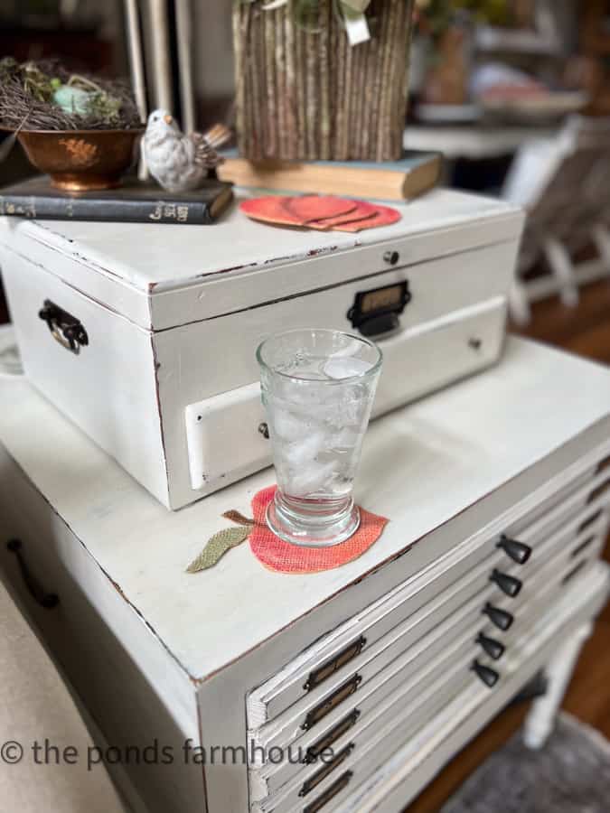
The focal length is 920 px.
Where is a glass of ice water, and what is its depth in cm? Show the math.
Pixel: (316, 428)
Endpoints: (313, 546), (320, 331)
Size in pixels = √((320 − 313)² + (546 − 331)²) = 215 px
Real size ≈ 15.5 cm
Depth = focal length × real size ÷ size in pixels = 920 × 15.5 ÷ 215 = 66.3 cm
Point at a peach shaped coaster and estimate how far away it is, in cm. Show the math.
Pixel: (280, 548)
Endpoints: (206, 543), (374, 541)
Size in pixels = √((374 − 206)² + (543 − 541)²) = 168 px
Real size ≈ 12.4 cm
Depth = focal length × real size ÷ size in pixels = 920 × 12.4 ÷ 168 = 67.9 cm
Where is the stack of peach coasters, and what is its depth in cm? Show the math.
Pixel: (319, 211)
Endpoints: (239, 206), (398, 217)
Size in pixels = √((398 − 239)² + (217 − 206)²) = 159 px
Real size ≈ 13.9 cm
Depth = focal length × real size ÷ size in pixels = 920 × 13.9 ÷ 159 = 80.4 cm
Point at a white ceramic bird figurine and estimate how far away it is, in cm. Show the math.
Pixel: (180, 152)
Endpoints: (142, 142), (220, 162)
Size in pixels = √((220 − 142)² + (162 − 142)²) = 81 px
Real size ≈ 7.0 cm
Depth = focal length × real size ÷ size in pixels = 920 × 7.0 ÷ 81 = 79.5 cm
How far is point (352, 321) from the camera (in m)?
0.785
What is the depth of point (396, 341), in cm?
82.9
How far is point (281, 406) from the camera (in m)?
0.637
